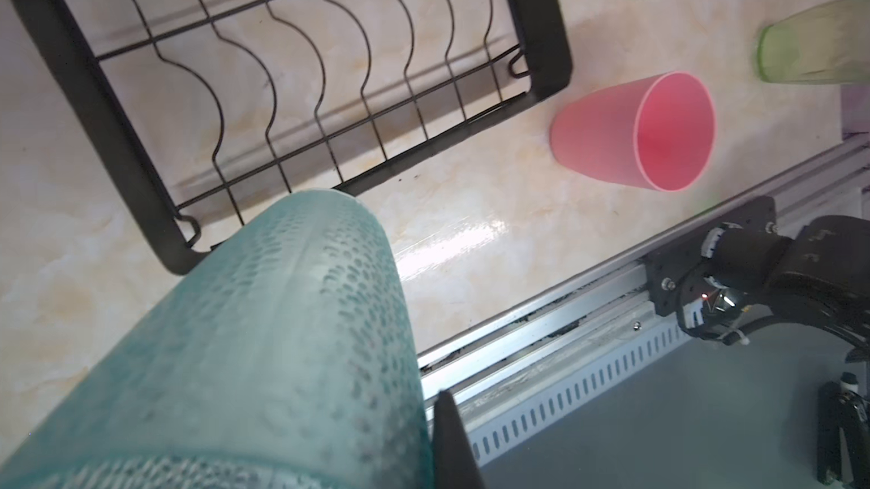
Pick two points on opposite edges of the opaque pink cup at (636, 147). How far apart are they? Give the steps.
Real size ≈ 7.3 cm
Endpoints: (624, 83), (644, 187)
Size in pixels = √((644 − 624)² + (187 − 83)²) = 106 px
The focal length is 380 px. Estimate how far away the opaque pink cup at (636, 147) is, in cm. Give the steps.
Distance from the camera = focal length × real size / size in pixels = 380 × 7.3 / 106 = 26.2 cm
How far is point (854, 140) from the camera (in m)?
0.514
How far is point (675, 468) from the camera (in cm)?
46.0
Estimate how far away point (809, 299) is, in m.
0.316
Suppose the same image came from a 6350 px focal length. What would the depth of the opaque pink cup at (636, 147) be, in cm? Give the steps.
Distance from the camera = focal length × real size / size in pixels = 6350 × 7.3 / 106 = 437.3 cm
